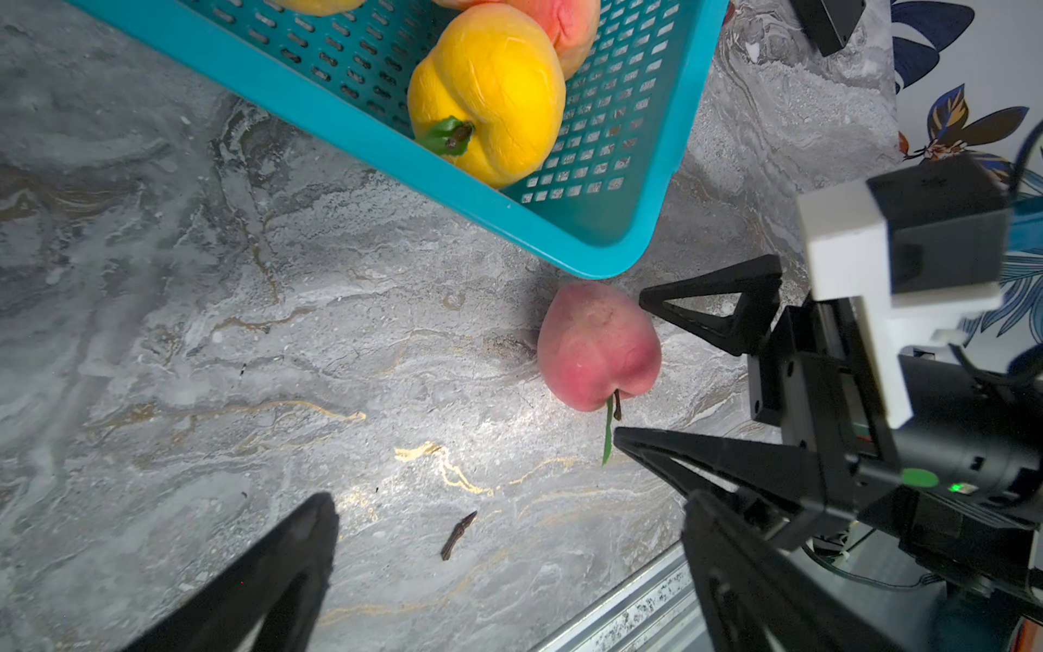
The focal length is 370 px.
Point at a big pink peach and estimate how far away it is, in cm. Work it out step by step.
Position in the image: (599, 354)
Opposite edges: (538, 363), (651, 322)
Span in pixels = sqrt((651 - 538)^2 + (363 - 322)^2) = 120 px
Physical span: about 7.3 cm
Depth = focal length * physical span / span in pixels = 370 * 7.3 / 120 = 22.5 cm
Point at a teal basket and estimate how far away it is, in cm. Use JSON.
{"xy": [324, 71], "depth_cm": 19.8}
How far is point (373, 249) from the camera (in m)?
0.215
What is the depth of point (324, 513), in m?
0.090
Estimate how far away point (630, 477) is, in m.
0.303
